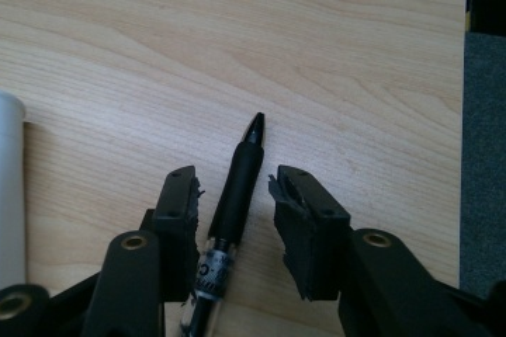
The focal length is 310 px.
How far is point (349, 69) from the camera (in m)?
0.142
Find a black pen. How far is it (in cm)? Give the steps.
Location: (226, 230)
Opposite edges: (213, 221), (243, 230)
Size in pixels = sqrt((243 - 213)^2 + (230 - 221)^2) = 31 px
Physical size ≈ 1.1 cm
Depth = focal length * physical size / size in pixels = 310 * 1.1 / 31 = 11.0 cm
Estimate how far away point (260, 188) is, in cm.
12.3
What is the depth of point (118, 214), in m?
0.122
